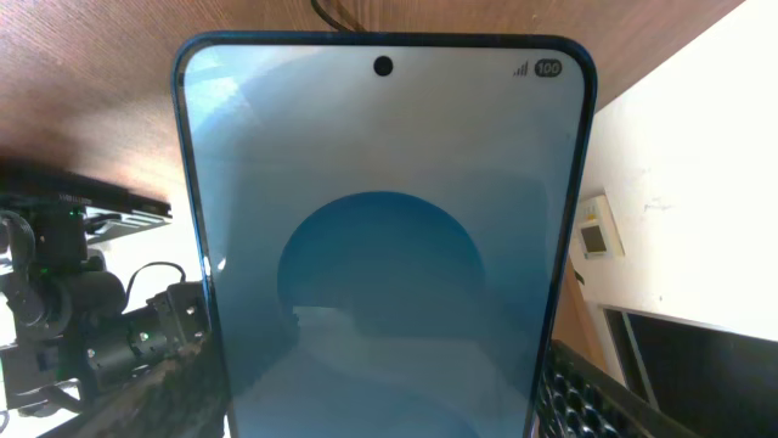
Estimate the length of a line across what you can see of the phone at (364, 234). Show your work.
Real size ~ 7.6 cm
Endpoints: (197, 234), (569, 236)
Size in the image = sqrt((569 - 197)**2 + (236 - 234)**2) = 372 px
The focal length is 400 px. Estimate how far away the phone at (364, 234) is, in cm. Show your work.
Depth = focal length * real size / size in the image = 400 * 7.6 / 372 = 8.2 cm
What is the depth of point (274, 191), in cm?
7.8
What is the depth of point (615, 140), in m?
0.679
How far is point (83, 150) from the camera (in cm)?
36.8
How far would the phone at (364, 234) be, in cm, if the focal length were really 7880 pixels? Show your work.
Depth = focal length * real size / size in the image = 7880 * 7.6 / 372 = 161.0 cm
